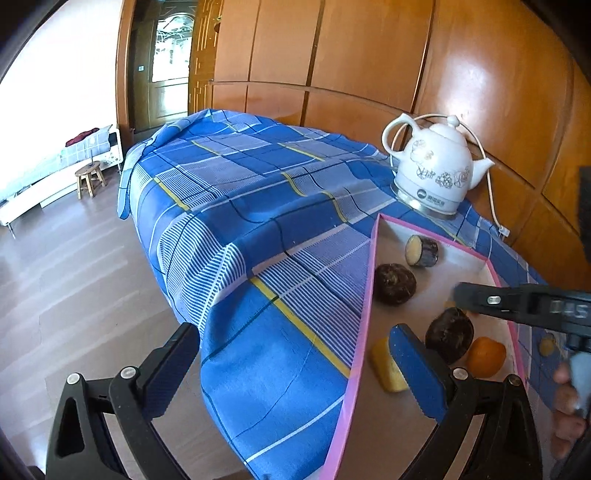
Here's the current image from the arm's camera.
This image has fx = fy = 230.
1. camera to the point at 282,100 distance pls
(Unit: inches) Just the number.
28.3
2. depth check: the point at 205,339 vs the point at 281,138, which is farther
point at 281,138
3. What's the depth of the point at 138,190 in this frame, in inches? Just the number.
13.6
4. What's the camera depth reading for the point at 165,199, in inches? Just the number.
11.3
